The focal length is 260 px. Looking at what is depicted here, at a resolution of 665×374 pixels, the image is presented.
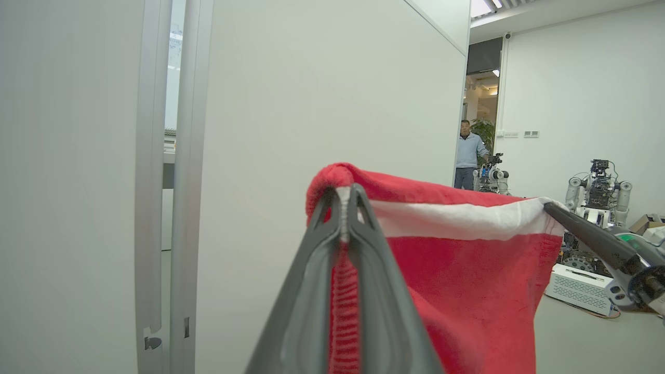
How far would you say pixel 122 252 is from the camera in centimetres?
33.8

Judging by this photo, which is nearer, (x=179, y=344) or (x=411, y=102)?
(x=179, y=344)

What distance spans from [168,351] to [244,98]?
16.90 inches

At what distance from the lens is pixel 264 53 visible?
44.2cm

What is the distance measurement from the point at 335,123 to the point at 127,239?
42.6cm

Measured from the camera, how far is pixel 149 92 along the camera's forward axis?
1.118 feet

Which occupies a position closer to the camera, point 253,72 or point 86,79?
point 86,79

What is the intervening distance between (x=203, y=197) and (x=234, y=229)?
76mm

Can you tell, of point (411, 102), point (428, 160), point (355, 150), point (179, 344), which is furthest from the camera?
point (428, 160)

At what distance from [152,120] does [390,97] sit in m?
0.562

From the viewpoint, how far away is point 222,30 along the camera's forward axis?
0.396 meters

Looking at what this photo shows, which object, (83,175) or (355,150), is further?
(355,150)

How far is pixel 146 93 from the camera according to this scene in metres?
0.339

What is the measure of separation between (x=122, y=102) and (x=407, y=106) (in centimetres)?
67.8

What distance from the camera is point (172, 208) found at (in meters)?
0.375

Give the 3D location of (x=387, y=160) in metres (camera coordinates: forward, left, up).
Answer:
(0.716, -0.154, 0.050)

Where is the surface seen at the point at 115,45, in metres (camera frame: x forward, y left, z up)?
(0.309, 0.278, 0.169)

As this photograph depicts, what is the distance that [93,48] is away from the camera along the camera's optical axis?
296 mm

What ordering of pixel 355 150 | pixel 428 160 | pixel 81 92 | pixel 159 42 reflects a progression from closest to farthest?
pixel 81 92 → pixel 159 42 → pixel 355 150 → pixel 428 160

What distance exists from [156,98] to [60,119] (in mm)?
108

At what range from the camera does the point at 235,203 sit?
1.432 feet

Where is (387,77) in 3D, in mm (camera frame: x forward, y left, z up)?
(684, -147, 272)

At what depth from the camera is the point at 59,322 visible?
29.7 cm
